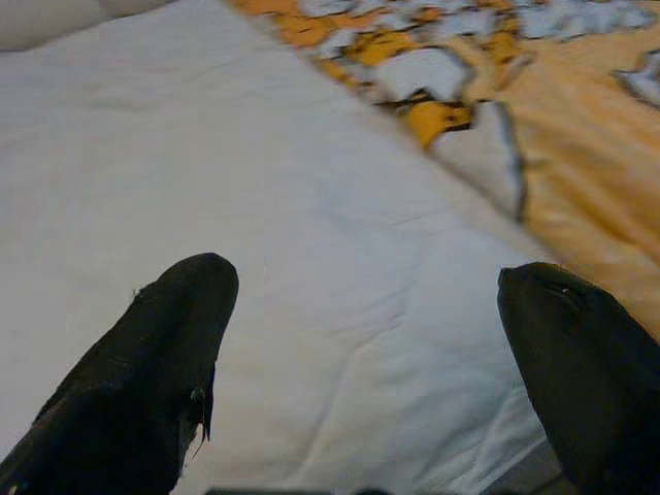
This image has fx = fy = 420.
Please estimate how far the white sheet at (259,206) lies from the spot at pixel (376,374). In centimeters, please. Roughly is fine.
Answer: ~20 centimeters
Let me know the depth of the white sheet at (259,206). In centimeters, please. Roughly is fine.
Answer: ~40 centimeters
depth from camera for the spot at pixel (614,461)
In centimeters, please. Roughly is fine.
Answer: ~6 centimeters
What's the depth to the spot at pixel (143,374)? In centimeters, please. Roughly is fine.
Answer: ~6 centimeters
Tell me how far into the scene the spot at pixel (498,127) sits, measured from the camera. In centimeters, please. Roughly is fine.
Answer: ~34 centimeters
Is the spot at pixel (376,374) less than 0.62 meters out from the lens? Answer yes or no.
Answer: Yes
